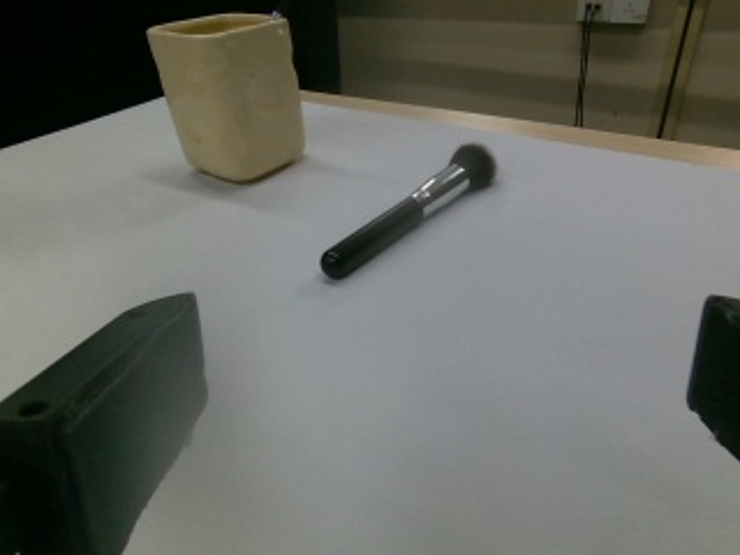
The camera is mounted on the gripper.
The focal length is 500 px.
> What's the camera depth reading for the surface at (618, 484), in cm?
It's roughly 16.8 cm from the lens.
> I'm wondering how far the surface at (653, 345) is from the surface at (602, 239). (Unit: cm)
Around 9.2 cm.
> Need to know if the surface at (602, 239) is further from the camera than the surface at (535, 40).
nope
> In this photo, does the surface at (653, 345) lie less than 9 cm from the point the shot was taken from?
nope
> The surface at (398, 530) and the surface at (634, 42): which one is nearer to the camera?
Going with the surface at (398, 530).
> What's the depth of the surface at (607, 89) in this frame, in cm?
I'd say 133.8 cm.
